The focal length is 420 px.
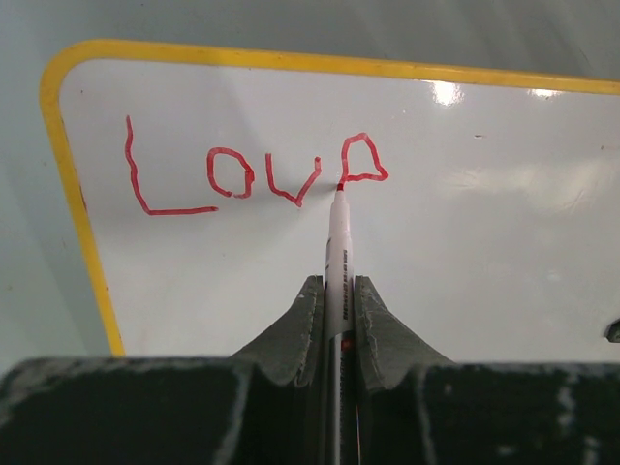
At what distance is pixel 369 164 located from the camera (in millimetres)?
183

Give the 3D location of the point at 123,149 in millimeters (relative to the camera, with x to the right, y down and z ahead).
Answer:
(-73, -33, 172)

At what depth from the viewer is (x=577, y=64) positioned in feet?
1.469

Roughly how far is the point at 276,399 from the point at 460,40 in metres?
0.478

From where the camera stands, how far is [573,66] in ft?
1.464

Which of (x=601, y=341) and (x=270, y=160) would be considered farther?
(x=601, y=341)

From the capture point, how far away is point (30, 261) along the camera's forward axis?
34.1 centimetres

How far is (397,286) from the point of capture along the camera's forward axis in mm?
221

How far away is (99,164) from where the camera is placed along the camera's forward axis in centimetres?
17.4

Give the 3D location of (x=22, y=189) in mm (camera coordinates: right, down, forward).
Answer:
(-227, -34, 350)

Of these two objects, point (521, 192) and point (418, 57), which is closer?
point (521, 192)

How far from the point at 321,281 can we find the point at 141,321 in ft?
0.414

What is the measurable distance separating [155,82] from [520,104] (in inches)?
5.84

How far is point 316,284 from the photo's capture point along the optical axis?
0.131m

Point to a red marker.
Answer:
(337, 243)

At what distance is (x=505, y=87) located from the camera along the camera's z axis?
0.168 meters

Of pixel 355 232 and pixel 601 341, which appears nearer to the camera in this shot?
pixel 355 232

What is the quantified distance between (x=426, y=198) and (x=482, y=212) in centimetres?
3.2
